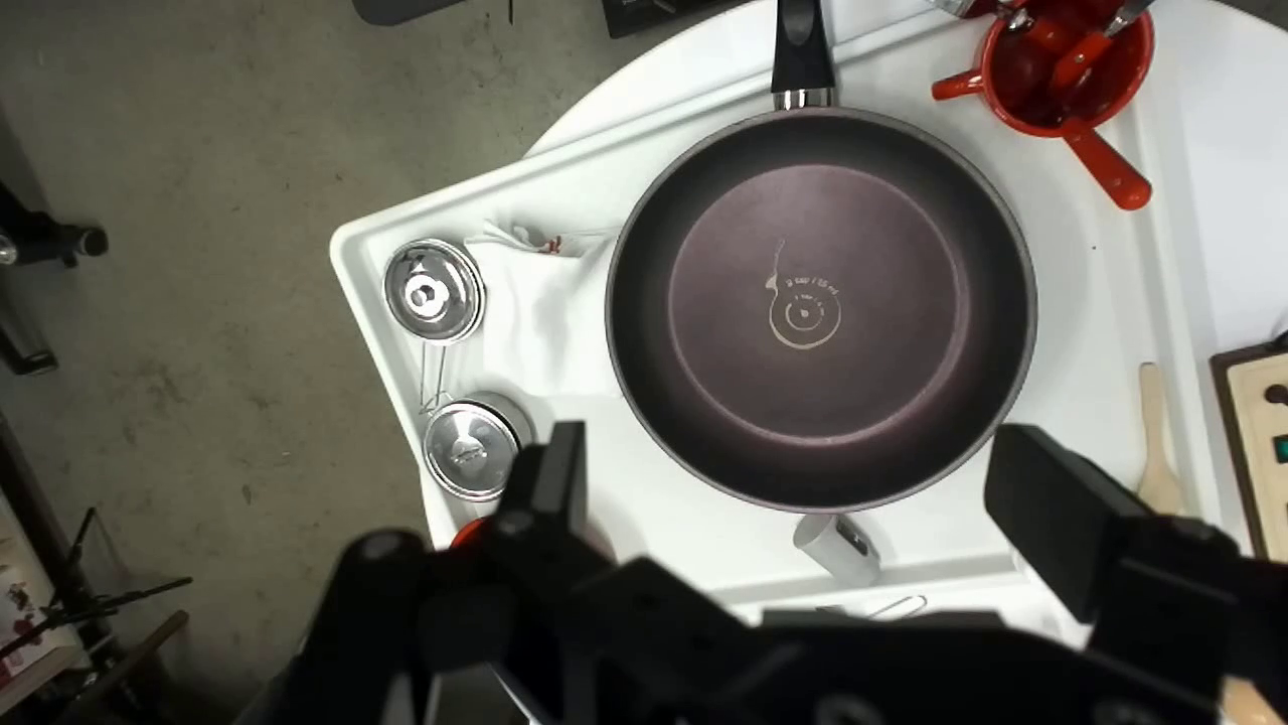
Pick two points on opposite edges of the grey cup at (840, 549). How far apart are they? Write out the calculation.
Physical size ≈ 4.8 cm
Edges: (824, 569), (858, 528)
Size in the image = √((858 − 824)² + (569 − 528)²) = 53 px
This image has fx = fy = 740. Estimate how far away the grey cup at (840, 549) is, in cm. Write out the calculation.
Distance from the camera = focal length × physical size / size in the image = 740 × 4.8 / 53 = 67.0 cm
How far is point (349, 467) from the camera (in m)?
1.82
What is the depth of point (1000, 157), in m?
0.54
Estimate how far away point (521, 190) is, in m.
0.64
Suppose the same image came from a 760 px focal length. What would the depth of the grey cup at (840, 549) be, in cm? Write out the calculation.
Distance from the camera = focal length × physical size / size in the image = 760 × 4.8 / 53 = 68.8 cm
